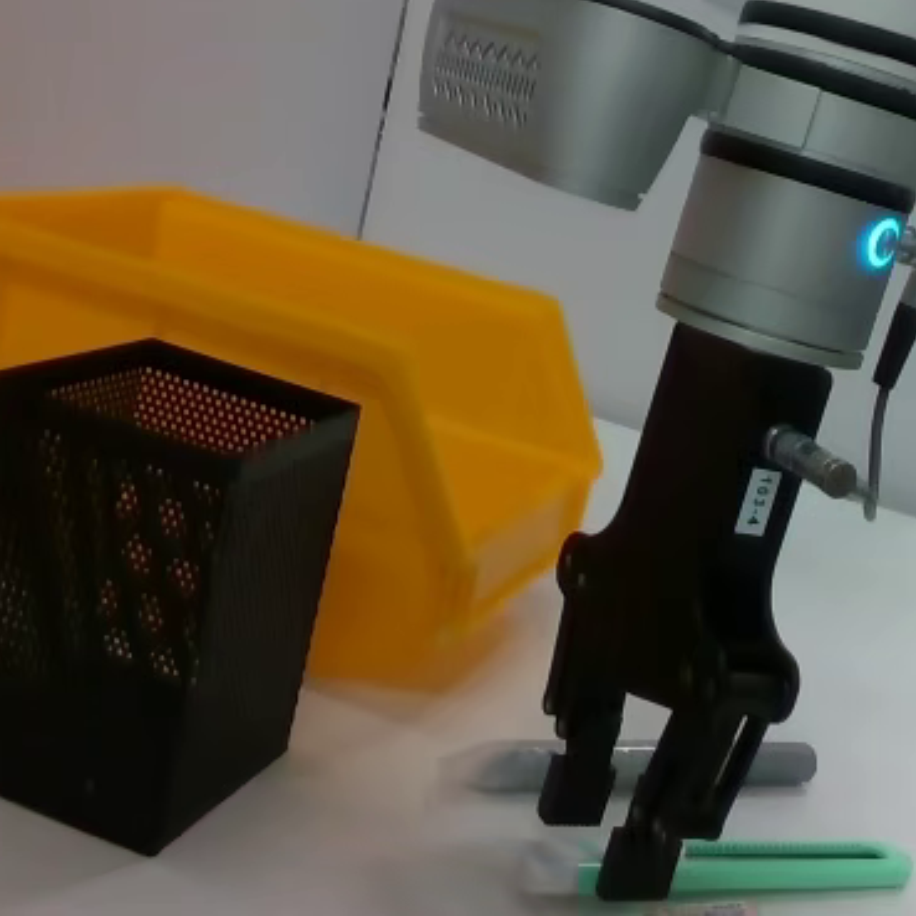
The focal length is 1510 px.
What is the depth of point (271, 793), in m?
0.43
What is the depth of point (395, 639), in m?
0.49
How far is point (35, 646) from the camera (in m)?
0.39
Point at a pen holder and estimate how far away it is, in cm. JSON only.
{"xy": [157, 482], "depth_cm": 37.2}
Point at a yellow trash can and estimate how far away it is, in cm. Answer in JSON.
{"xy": [477, 462], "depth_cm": 60.0}
